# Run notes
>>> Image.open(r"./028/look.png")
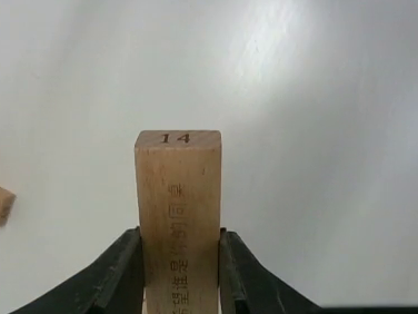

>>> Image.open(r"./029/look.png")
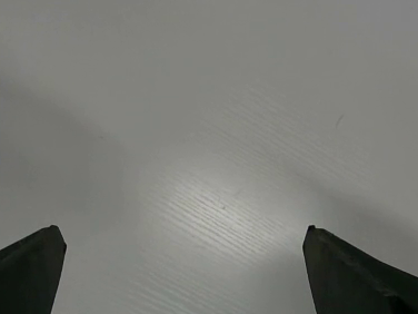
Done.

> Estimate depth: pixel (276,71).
Roughly 38.5 cm.
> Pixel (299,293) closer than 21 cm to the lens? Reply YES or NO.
NO.
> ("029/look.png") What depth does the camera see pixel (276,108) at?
Roughly 38.5 cm.
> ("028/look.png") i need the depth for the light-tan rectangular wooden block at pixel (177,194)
Roughly 12.4 cm.
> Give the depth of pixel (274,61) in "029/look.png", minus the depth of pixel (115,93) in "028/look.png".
9.7 cm.
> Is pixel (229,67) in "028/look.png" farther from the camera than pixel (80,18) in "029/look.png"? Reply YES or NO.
NO.
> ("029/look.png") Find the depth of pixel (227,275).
Roughly 37.5 cm.
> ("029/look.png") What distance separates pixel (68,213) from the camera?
Roughly 34.2 cm.
